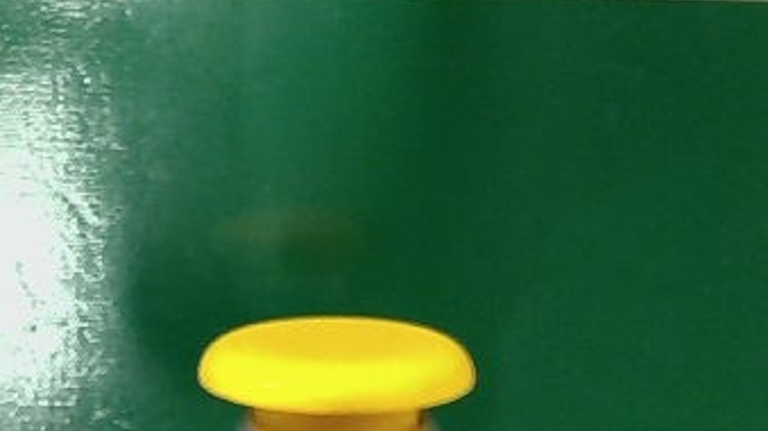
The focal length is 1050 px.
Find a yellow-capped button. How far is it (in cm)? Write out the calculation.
Position in the image: (325, 382)
Edge pixels: (200, 382), (472, 382)
Size in the image = 472 − 200 = 272 px
True size ≈ 4.1 cm
Distance from the camera = focal length × true size ÷ size in the image = 1050 × 4.1 ÷ 272 = 15.8 cm
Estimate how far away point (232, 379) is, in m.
0.16
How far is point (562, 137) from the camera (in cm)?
20.6
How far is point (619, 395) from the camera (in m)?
0.21
